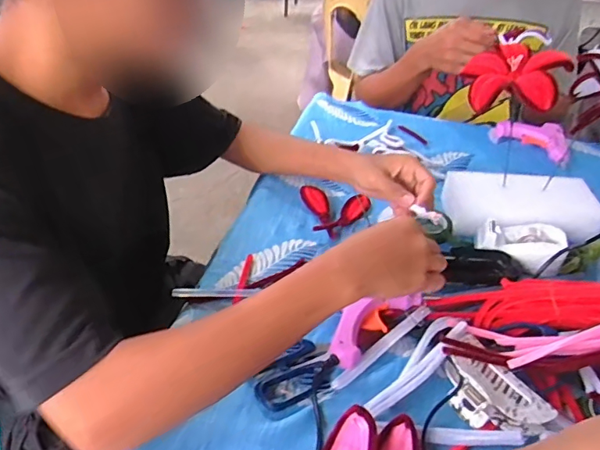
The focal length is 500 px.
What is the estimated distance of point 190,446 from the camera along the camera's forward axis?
16.54 inches

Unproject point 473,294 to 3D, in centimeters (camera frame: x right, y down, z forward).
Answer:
(19.0, 7.6, 54.8)

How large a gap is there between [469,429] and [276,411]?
0.170m

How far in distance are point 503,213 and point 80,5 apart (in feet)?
1.870

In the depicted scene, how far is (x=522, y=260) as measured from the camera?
0.606m

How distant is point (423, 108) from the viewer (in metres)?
1.118

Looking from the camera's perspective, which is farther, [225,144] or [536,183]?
[225,144]

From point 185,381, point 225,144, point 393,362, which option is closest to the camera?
point 185,381

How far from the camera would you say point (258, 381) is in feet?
1.543

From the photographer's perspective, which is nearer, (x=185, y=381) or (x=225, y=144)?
(x=185, y=381)

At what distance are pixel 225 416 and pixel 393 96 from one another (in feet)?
2.777

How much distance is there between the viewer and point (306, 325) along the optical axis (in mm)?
422

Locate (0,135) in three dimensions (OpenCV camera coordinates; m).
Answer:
(-0.258, -0.077, 0.424)

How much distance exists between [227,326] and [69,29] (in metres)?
0.294

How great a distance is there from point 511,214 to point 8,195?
1.969 feet

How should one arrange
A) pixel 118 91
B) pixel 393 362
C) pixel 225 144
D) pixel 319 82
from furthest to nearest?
pixel 319 82, pixel 225 144, pixel 118 91, pixel 393 362

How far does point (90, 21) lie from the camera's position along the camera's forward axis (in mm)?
443

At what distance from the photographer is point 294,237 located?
0.650 m

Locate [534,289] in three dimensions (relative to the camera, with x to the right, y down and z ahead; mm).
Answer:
(245, 67, 524)

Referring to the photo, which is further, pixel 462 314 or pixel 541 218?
pixel 541 218

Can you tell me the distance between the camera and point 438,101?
1.108m

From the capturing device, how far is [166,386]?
15.43 inches

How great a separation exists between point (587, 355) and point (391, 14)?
828mm
